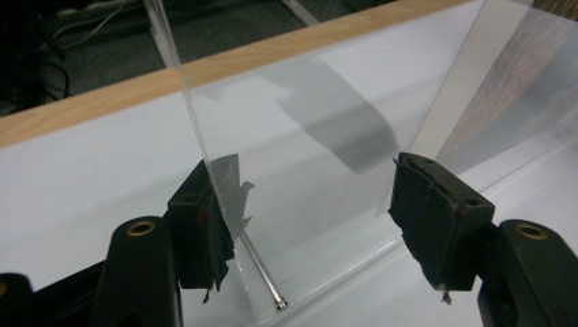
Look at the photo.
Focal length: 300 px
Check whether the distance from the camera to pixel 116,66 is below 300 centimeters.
Yes.
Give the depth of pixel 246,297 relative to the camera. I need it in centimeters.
18.8 centimeters.
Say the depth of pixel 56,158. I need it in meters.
0.258 meters.
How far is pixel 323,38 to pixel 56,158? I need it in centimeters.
33.4 centimeters.
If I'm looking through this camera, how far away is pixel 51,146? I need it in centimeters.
26.6 centimeters.
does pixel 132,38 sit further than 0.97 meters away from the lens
Yes.
